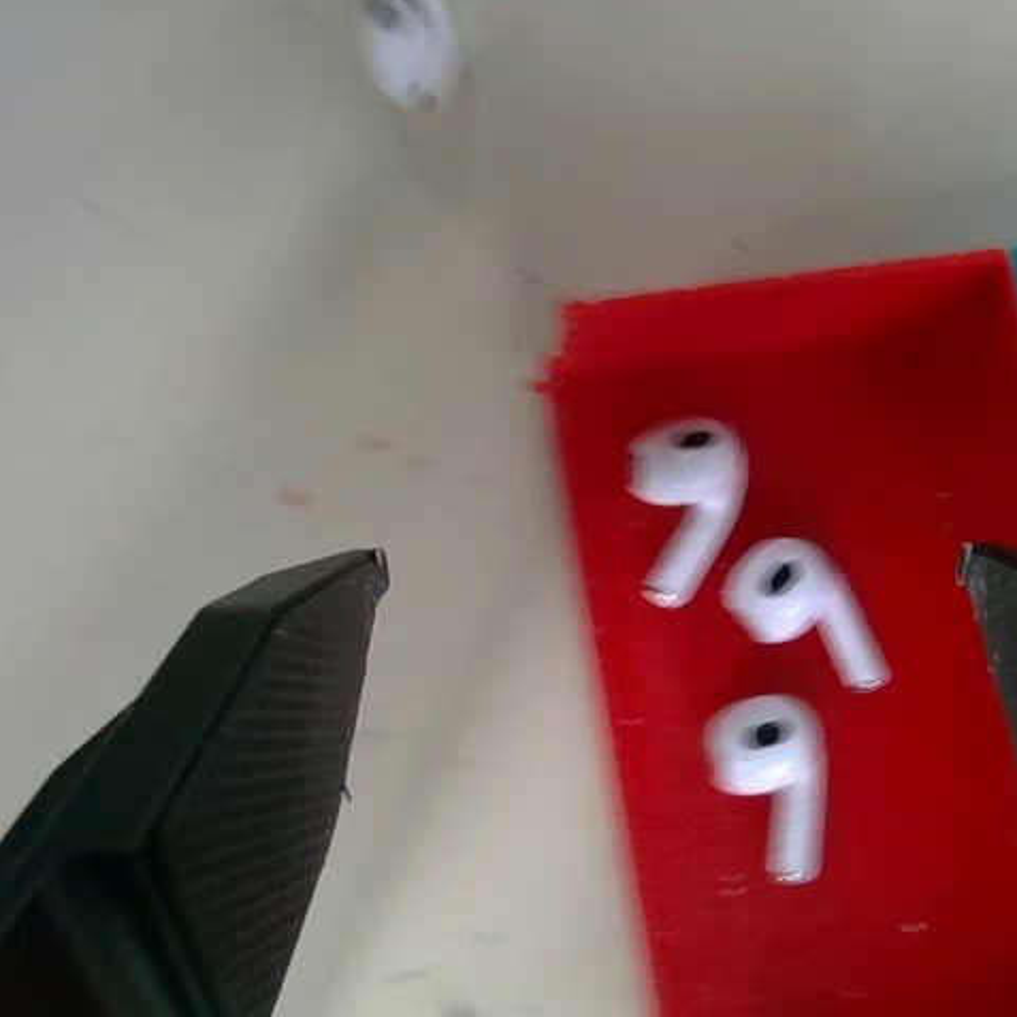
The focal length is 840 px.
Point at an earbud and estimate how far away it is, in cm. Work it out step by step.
Location: (762, 740)
Opposite edges: (756, 699), (787, 882)
Span in the image = √((787 - 756)² + (882 - 699)²) = 186 px
Real span ≈ 3.4 cm
Depth = focal length × real span / span in the image = 840 × 3.4 / 186 = 15.4 cm
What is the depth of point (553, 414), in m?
0.17
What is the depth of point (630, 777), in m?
0.16
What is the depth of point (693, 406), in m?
0.17
